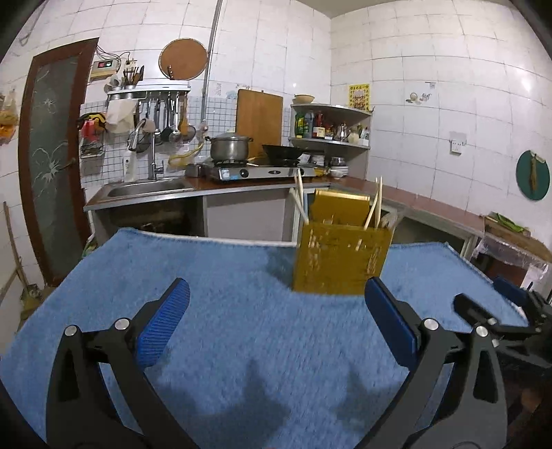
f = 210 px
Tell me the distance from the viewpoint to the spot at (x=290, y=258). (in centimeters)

45.5 cm

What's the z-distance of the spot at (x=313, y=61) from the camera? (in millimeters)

1714 mm

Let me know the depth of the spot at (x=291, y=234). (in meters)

1.440 m

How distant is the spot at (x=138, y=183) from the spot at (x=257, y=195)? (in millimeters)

734 mm

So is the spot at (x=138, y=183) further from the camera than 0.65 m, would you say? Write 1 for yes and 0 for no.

1

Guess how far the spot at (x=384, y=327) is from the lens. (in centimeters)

7.8 cm

